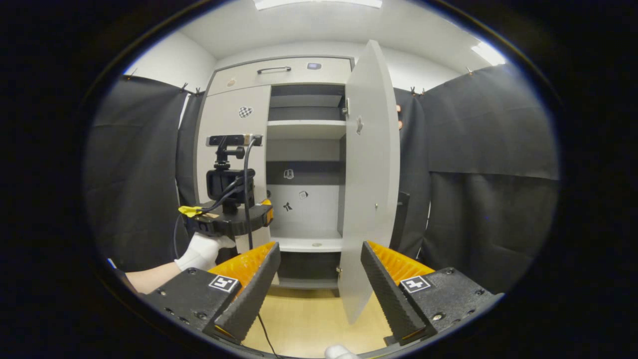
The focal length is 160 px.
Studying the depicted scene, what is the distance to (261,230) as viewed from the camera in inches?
17.72

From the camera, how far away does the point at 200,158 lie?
1.307 ft

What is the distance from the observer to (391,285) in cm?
7.0

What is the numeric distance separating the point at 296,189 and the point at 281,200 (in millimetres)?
102

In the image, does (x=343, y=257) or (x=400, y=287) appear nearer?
(x=400, y=287)

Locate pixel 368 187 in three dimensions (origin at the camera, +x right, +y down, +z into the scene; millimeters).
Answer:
(86, 9, 279)

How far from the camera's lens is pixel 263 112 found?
0.41 meters

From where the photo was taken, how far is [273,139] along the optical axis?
72.9 centimetres

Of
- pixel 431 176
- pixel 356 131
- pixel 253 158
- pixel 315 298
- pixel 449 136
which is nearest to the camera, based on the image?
pixel 356 131

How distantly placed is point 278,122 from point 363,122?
247 mm

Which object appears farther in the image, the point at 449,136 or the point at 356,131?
the point at 449,136

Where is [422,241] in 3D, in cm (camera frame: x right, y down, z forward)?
(83.6, 53.5, 103.4)

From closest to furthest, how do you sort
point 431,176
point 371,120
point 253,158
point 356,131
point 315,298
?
point 371,120
point 356,131
point 253,158
point 315,298
point 431,176

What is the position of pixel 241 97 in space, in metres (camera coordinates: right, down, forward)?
(-0.251, -0.308, 0.394)

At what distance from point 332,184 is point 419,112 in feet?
3.25

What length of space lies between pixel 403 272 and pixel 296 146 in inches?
29.00

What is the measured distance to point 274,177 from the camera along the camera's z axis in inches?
30.02

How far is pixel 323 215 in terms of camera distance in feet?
2.64

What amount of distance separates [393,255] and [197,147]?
1.883ft

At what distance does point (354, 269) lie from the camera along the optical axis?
345 millimetres

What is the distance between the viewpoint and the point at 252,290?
0.07 meters

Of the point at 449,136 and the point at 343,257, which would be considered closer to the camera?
the point at 343,257

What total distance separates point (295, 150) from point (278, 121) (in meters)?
0.34
